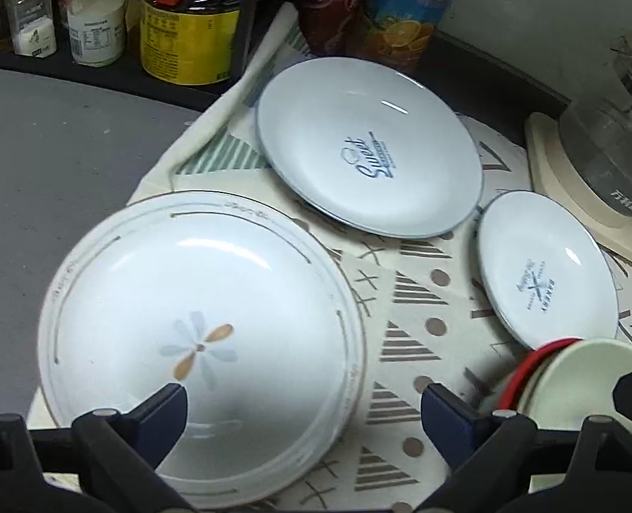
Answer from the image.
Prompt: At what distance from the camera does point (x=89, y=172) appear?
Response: 0.317 m

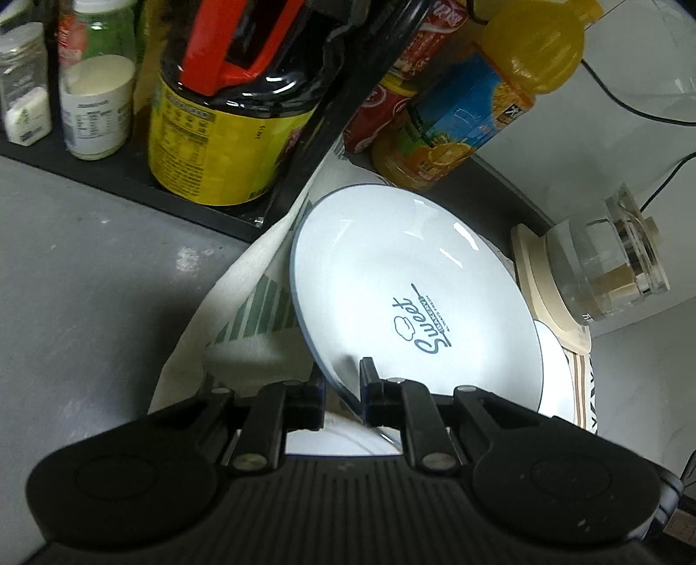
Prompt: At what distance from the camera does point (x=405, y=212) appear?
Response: 0.228 m

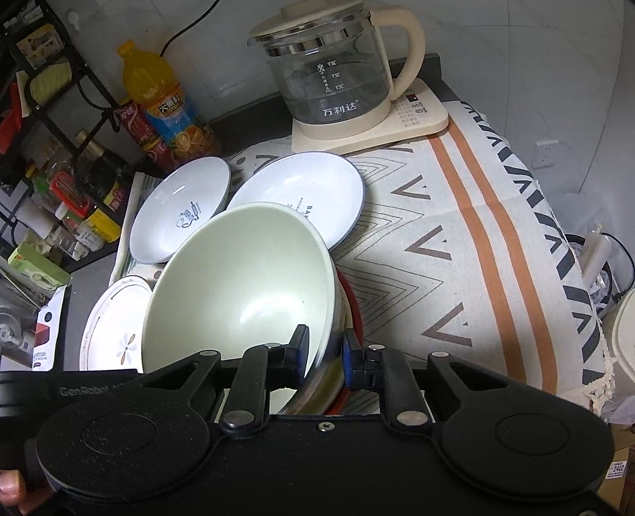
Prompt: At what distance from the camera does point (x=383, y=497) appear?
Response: 0.036 m

